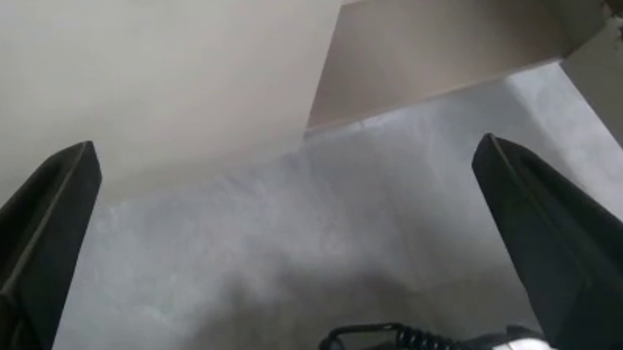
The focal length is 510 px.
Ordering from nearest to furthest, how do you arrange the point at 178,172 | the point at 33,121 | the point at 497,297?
the point at 33,121, the point at 178,172, the point at 497,297

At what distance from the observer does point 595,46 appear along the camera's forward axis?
0.675 metres

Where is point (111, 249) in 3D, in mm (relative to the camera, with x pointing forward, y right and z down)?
(699, -286, 106)

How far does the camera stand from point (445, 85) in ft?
2.034

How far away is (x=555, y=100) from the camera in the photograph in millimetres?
844

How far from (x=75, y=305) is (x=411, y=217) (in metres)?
0.503

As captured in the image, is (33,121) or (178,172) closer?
(33,121)

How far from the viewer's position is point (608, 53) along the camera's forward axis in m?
0.665

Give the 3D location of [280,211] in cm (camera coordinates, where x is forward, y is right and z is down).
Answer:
(74.9, -4.8, 5.4)

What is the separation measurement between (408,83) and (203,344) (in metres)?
0.443

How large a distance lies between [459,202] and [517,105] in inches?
7.16

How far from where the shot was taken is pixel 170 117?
41.4 cm

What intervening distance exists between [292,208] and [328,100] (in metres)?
0.221

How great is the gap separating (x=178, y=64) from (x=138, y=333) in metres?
0.490

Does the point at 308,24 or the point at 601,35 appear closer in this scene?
the point at 308,24

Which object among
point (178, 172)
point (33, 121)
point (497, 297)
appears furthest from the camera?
point (497, 297)

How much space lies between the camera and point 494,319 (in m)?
0.778

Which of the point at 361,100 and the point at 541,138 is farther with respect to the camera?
the point at 541,138

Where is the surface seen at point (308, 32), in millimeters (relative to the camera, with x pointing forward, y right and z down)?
(354, -3, -98)

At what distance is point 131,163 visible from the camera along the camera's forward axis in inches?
19.28

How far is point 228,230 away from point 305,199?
0.121 metres

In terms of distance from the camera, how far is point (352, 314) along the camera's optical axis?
2.435 feet

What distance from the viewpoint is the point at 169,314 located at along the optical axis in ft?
2.300
